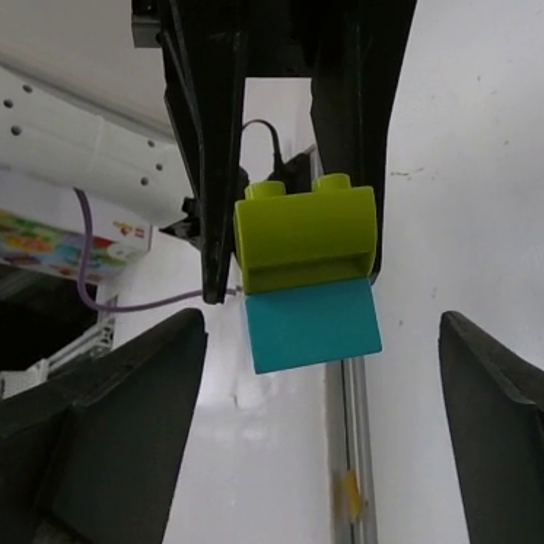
What's the distance from my viewpoint to the teal brick at x=308, y=323, in centimetres?
Approx. 14.5 cm.
Do you know how wide the teal brick at x=308, y=323 is, in centimetres?
Approx. 1.9 cm.
What would a ruler say the teal brick at x=308, y=323 is, lengthwise, in centimetres?
Approx. 3.3 cm.
